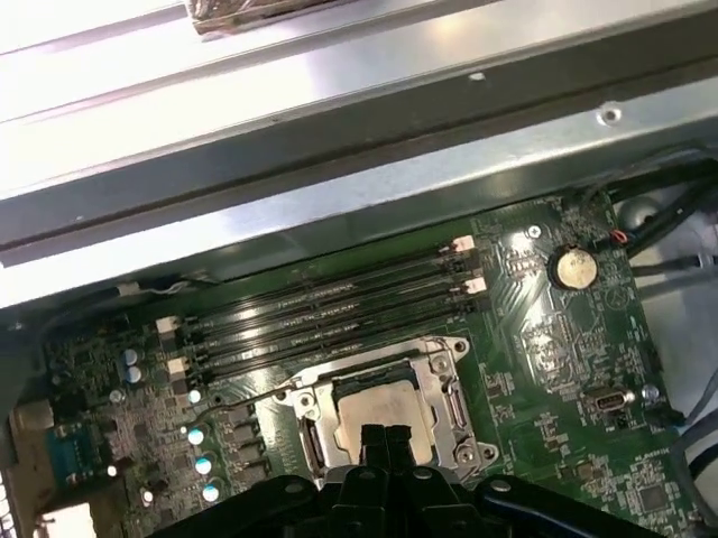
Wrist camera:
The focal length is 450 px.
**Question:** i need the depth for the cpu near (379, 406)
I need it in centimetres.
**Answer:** 21.7

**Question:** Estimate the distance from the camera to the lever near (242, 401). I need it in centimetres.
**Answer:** 22.5

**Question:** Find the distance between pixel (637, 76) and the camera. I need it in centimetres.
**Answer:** 7.9

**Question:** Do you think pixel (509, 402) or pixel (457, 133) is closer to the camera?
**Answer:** pixel (457, 133)

